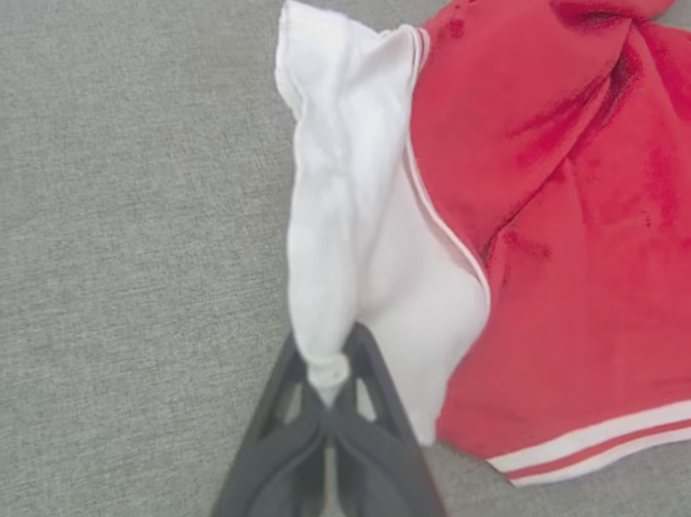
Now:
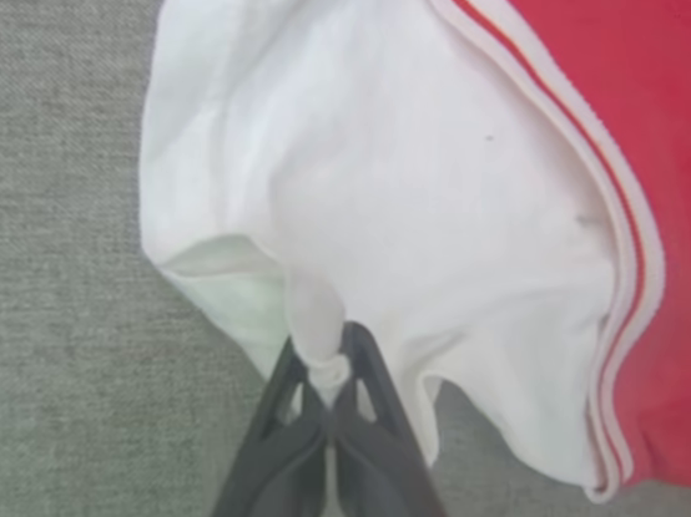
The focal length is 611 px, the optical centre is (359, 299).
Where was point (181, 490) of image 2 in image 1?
out of view
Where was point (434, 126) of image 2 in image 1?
out of view
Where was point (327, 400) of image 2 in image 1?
on the gripper
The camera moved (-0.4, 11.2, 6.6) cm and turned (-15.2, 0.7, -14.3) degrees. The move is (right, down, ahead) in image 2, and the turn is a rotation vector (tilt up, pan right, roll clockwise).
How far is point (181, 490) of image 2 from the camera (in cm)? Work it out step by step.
In image 1: out of view, so can't triangulate
Estimated depth: about 12.5 cm
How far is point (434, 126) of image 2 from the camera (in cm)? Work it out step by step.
In image 1: out of view, so can't triangulate
Estimated depth: about 13.7 cm
